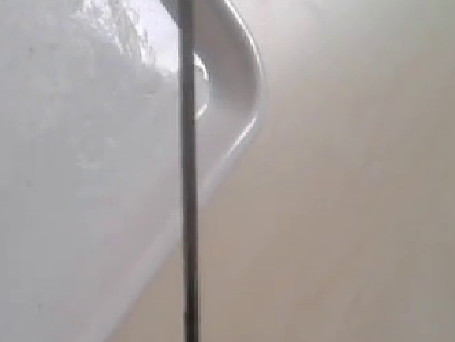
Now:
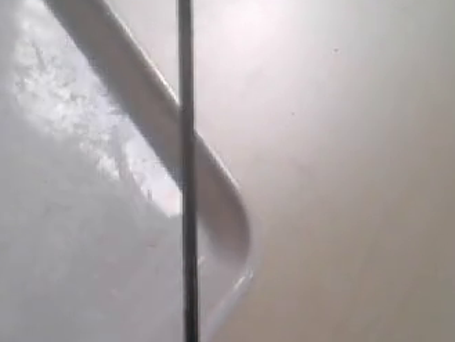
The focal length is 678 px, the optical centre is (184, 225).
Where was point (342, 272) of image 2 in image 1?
[355, 123]
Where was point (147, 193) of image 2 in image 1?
[142, 32]
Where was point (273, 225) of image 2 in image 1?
[282, 71]
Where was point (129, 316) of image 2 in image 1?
[126, 166]
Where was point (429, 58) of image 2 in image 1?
out of view
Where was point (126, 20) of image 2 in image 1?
out of view
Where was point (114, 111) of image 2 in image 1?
out of view
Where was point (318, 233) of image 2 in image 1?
[331, 81]
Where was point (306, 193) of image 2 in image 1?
[318, 36]
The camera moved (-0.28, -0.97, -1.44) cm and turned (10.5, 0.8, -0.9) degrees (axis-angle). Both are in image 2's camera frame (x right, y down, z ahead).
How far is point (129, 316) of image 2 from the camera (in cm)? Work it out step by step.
In image 1: (126, 166)
Lens distortion: small
Corrected for the turn = (126, 166) rotated by (-10.5, -0.8, 0.9) degrees = (116, 290)
Shift in y = 290 - 316 = -26 px
Pixels from centre = 290 - 225 = 65 px
Depth = (focal length · move down - pixels from centre · move ahead) / shift = (678 · (-0.97) - 65 · (-1.44)) / (-26) = (-657.66 - (-93.6)) / (-26) = -564.06 / (-26) = 21.7 cm
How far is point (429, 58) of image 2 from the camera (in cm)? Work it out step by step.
In image 1: out of view, so can't triangulate
Depth by eye ≈ 45.1 cm
